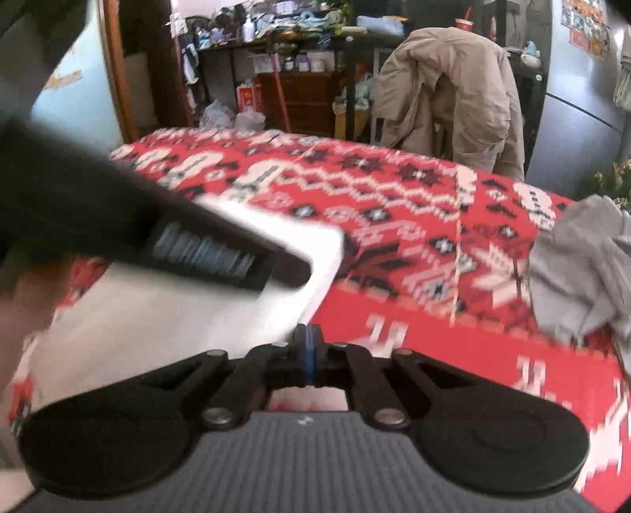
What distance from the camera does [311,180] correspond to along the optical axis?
13.81 inches

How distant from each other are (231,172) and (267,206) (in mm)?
112

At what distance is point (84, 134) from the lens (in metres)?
1.23

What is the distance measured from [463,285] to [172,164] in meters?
0.44

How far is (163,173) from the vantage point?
39.8 cm

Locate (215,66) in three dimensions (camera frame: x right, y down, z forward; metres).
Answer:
(-0.716, -1.557, 1.930)

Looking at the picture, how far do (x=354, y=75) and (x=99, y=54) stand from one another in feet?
4.92

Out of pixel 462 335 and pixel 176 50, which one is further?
pixel 176 50

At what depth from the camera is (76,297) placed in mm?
214

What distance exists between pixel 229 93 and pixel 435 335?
250.3cm

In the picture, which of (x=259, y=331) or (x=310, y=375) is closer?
(x=310, y=375)

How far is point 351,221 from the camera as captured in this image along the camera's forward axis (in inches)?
11.15

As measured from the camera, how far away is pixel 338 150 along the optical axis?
429 mm

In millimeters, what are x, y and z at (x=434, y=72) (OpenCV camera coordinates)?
(421, -601, 739)

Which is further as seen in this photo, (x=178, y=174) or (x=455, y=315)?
(x=178, y=174)

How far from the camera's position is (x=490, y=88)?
2.013 feet

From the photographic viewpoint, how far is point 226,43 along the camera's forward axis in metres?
1.59

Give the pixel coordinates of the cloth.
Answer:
(165,316)
